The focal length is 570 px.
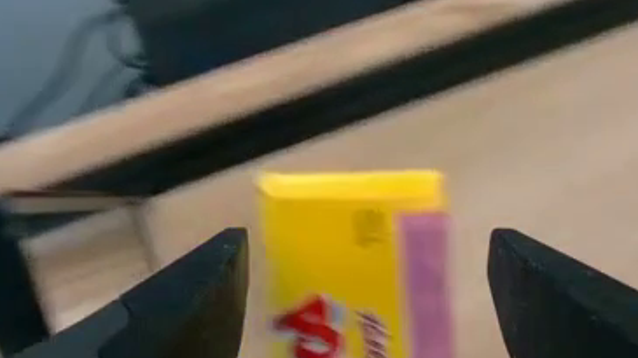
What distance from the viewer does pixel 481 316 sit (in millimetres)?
241

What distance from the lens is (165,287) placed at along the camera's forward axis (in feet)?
0.256

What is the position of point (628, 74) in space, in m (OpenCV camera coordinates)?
(0.141, -0.048, 0.254)

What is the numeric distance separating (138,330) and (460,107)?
0.202 metres

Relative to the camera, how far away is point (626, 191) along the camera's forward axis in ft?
0.824

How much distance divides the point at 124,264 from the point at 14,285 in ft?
0.586

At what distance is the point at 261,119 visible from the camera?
0.829 feet

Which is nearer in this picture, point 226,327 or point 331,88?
point 226,327

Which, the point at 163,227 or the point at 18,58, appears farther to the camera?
the point at 18,58

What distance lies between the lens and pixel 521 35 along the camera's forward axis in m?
0.261

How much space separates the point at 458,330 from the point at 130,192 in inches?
5.90

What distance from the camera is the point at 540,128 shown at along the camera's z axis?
0.248 metres

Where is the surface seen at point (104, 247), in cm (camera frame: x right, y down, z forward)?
(-10.2, 3.2, 26.9)

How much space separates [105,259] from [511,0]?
0.232 m

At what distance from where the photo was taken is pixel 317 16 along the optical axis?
650 millimetres

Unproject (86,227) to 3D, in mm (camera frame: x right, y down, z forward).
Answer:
(-110, 23, 268)

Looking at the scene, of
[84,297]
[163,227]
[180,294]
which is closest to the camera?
[180,294]

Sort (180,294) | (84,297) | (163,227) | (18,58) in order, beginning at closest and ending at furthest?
(180,294) → (163,227) → (84,297) → (18,58)

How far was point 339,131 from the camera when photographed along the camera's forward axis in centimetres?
23.9

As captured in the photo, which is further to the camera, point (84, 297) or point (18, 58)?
point (18, 58)

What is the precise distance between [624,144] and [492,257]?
0.181m

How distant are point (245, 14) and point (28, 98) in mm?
671

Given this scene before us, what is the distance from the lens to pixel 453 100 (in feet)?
0.799
